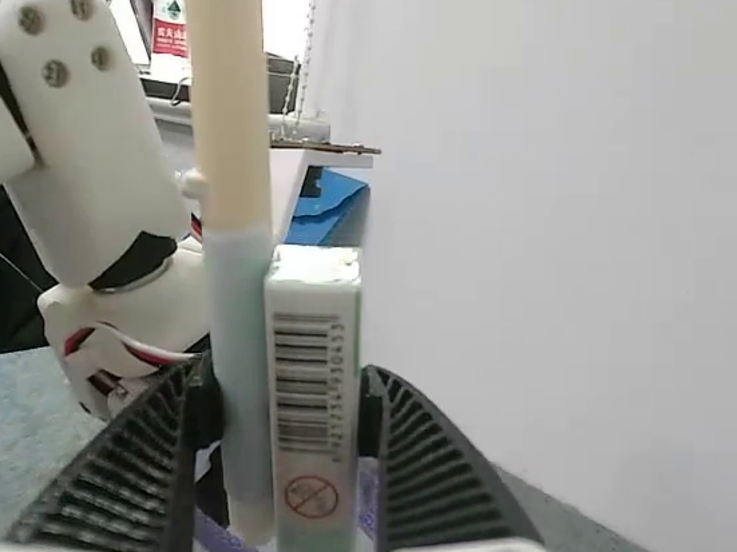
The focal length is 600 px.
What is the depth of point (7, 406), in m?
0.534
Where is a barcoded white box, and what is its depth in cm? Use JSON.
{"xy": [313, 281], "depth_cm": 10.6}
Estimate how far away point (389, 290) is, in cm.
63.2
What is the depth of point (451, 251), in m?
0.575
